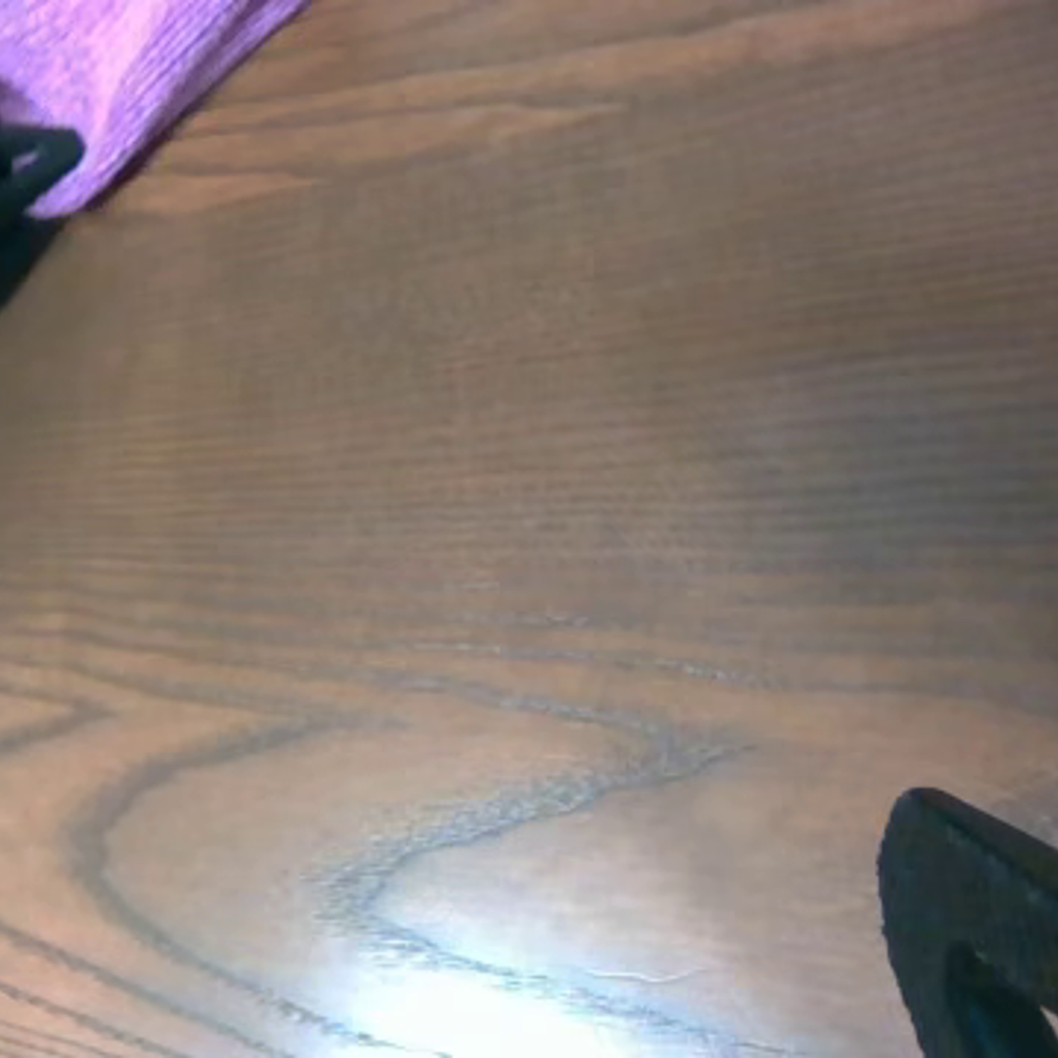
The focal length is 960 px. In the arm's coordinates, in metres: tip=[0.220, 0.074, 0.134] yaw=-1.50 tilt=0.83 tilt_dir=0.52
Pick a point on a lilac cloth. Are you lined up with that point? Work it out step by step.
Lilac cloth: pixel (101, 69)
Spot straight below the gripper: (675, 844)
Gap right in the picture: about -0.191 m
Gap up in the picture: about 0.282 m
Picture right, in the arm's axes = (cos(yaw), sin(yaw)) = (cos(-1.50), sin(-1.50)) = (0.071, -0.997)
Picture up, in the arm's axes = (-sin(yaw), cos(yaw)) = (0.997, 0.071)
Move = gap right * picture right + gap up * picture up = -0.191 * (0.071, -0.997) + 0.282 * (0.997, 0.071) = (0.268, 0.210) m
Goal = tip + move = (0.220, 0.074) + (0.268, 0.210) = (0.488, 0.284) m
Distance to move = sqrt(0.268^2 + 0.210^2) = 0.340 m
Lined up (within 0.02 m)? 0.340 >= 0.02, so no
